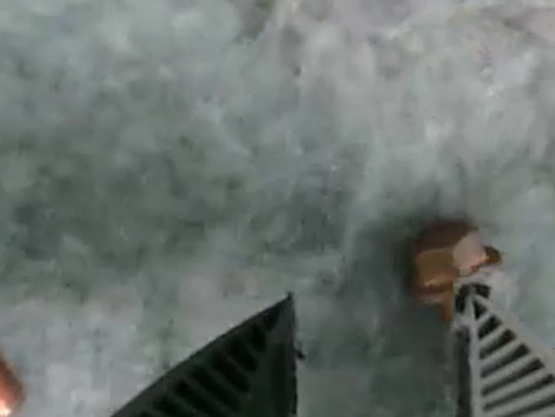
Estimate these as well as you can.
Q: What is the Euclidean distance between the point at [397, 60] and the point at [430, 213]? I need it in m.
A: 0.031 metres.
Q: Work out how far the bolt near [453, 259] is from the point at [554, 73]. I need it in m.
A: 0.045 metres.
Q: Checking: how far is the bolt near [453, 259] from my camera right now? I need it in m.
A: 0.140 metres.
Q: Camera distance of the point at [358, 40]? I need it in m.
A: 0.144 metres.
Q: Camera distance of the point at [84, 267]? I need it in m.
A: 0.140 metres.
